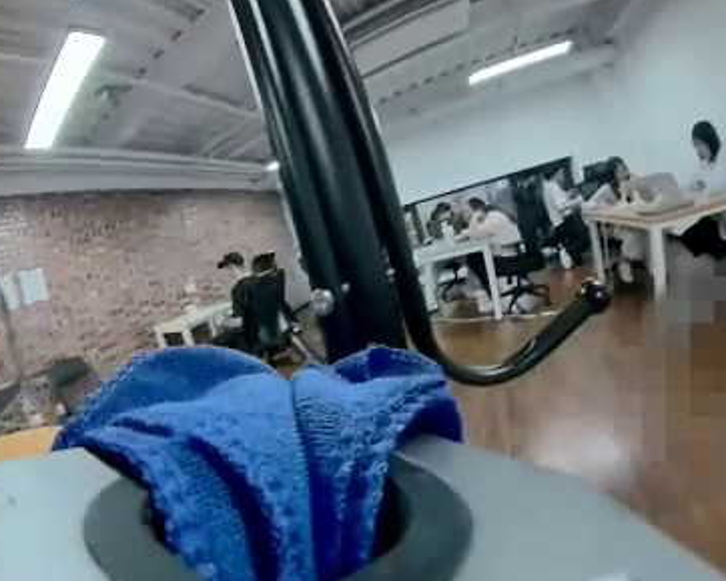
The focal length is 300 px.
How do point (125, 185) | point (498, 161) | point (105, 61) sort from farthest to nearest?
point (498, 161) > point (125, 185) > point (105, 61)

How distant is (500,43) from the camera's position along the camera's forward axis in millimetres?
3378

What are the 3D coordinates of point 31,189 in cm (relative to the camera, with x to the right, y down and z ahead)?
(-312.2, -93.3, 169.0)

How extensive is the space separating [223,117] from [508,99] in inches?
160.24

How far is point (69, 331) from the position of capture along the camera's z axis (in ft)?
6.773

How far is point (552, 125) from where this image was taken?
155.41 inches

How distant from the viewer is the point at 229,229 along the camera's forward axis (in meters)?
4.420

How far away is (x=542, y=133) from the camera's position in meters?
4.034

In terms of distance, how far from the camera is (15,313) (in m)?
1.576

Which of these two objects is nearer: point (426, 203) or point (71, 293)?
point (71, 293)

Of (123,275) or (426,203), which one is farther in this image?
(426,203)

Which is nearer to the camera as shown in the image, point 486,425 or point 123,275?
point 486,425

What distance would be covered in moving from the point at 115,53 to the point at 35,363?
2874mm

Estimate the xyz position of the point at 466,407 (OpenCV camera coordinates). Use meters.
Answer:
(0.723, 0.800, 2.066)

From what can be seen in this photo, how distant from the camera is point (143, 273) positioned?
2.939 meters

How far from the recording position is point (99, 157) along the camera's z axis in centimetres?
212.8

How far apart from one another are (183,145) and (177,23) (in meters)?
2.124

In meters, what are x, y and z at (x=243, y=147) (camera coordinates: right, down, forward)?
(-1.616, -2.028, 3.718)

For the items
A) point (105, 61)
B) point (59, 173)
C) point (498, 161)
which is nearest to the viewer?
point (105, 61)

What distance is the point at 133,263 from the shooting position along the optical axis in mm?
2827

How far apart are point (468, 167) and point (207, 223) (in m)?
4.119

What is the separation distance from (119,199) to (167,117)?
115.5 centimetres

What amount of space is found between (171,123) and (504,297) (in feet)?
14.272
